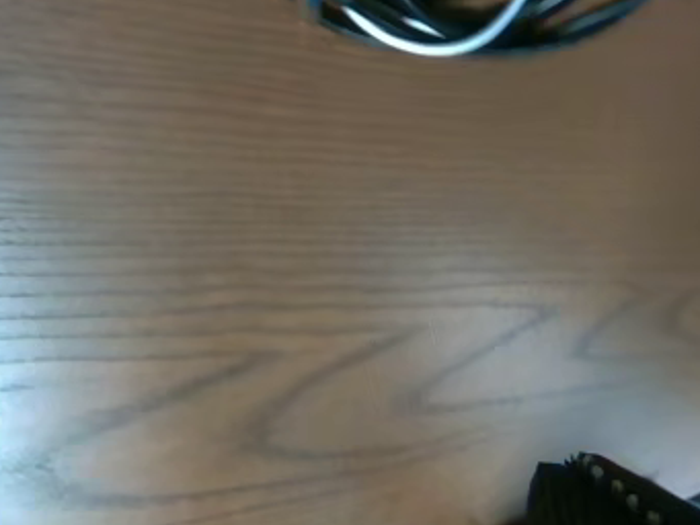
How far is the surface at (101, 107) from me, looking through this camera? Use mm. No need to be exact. Roughly 184 mm
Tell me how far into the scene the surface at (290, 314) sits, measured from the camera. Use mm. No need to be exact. Roughly 271 mm
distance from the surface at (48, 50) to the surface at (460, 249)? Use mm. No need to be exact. Roughly 206 mm
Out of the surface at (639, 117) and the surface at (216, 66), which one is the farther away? The surface at (639, 117)
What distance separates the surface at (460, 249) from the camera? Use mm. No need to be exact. Roughly 318 mm
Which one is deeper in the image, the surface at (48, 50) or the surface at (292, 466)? The surface at (292, 466)
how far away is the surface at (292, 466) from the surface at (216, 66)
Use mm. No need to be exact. Roughly 198 mm
